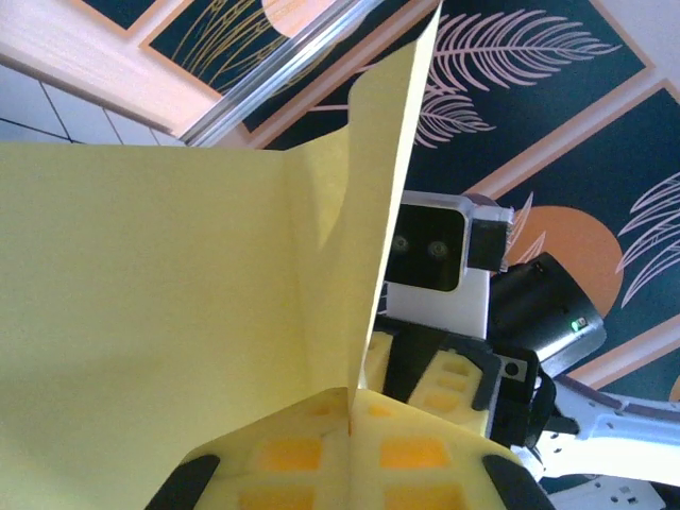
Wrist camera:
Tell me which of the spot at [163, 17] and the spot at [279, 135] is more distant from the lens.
The spot at [279, 135].
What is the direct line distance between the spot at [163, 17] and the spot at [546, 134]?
63.8 cm.
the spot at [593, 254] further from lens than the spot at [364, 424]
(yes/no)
Yes.
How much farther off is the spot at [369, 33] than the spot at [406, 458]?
73.2 cm.
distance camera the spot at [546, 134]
71.4 cm.
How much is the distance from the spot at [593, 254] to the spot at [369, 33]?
56.9 cm.
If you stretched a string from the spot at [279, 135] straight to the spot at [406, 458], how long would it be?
84.1 cm.
